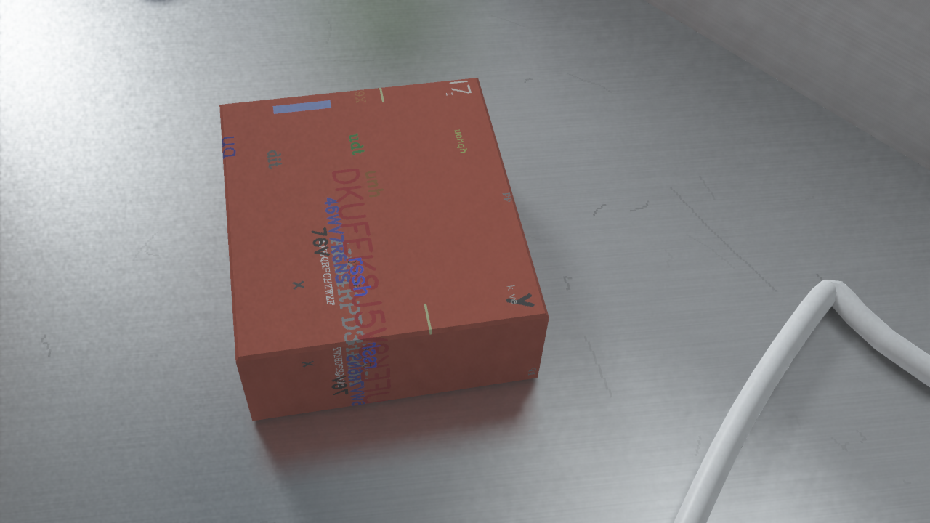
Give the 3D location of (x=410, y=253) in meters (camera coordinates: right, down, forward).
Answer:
(-0.013, -0.002, 0.234)

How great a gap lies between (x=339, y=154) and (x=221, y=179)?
50 mm

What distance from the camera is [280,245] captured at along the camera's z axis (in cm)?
23.4

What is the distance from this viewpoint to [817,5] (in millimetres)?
293

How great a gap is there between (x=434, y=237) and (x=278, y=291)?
4.0 centimetres

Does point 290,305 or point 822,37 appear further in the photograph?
point 822,37

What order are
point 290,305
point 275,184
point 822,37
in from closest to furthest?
1. point 290,305
2. point 275,184
3. point 822,37

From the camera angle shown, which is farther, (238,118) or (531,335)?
(238,118)

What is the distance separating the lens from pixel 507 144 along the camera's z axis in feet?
0.974

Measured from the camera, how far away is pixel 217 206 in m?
0.278

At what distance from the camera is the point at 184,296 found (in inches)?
10.18

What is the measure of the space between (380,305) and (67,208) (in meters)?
0.108

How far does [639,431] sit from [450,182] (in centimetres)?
7.8

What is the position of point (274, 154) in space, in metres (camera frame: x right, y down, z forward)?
(-0.049, -0.028, 0.252)

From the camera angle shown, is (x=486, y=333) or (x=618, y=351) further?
(x=618, y=351)

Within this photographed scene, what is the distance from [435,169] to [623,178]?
67 mm

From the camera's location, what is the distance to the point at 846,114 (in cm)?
30.8

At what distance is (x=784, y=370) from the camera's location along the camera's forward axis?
24.6 cm

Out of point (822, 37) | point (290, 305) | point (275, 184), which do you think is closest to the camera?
point (290, 305)

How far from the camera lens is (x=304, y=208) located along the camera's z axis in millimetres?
241

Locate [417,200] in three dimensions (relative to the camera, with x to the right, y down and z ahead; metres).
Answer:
(-0.012, -0.015, 0.244)

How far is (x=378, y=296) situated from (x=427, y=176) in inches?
1.54

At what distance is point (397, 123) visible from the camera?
10.24 inches
